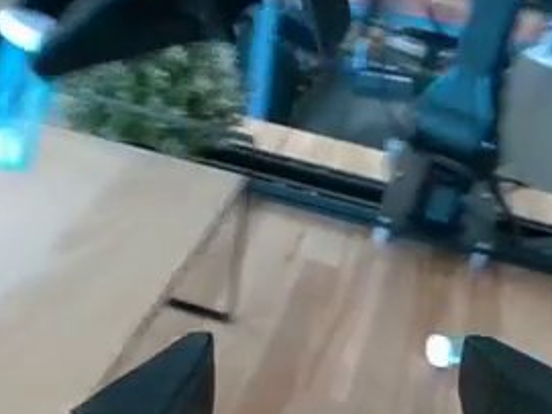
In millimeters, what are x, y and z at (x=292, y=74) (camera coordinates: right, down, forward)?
(60, -479, 2446)

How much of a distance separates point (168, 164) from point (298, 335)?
0.631 feet

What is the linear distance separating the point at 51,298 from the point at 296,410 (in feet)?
0.742

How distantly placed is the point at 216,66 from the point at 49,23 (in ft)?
1.147

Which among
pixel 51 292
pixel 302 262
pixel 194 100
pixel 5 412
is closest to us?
pixel 5 412

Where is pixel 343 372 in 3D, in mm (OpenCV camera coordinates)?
(57, 139, 548)

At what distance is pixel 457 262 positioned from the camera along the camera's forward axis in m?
0.699

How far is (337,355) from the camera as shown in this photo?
1.849ft

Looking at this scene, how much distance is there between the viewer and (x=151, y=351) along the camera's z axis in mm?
541

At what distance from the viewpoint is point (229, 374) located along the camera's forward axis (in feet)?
1.742

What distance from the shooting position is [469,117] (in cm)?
66.2

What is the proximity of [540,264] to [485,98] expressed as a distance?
19.0 centimetres

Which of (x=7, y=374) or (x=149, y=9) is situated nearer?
(x=149, y=9)

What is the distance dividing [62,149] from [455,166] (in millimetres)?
392

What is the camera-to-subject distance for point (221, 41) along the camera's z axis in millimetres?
290

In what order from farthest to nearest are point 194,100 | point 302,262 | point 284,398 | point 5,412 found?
point 302,262 > point 194,100 > point 284,398 > point 5,412

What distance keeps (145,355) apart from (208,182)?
6.18 inches

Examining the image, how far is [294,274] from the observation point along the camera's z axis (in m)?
0.650

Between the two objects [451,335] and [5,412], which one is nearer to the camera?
[5,412]

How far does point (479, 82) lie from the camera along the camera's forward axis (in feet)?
2.135

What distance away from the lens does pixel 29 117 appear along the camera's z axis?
27.9cm

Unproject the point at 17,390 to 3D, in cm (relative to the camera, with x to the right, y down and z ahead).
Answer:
(-12.4, 8.8, 31.3)

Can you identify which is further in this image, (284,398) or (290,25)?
(284,398)
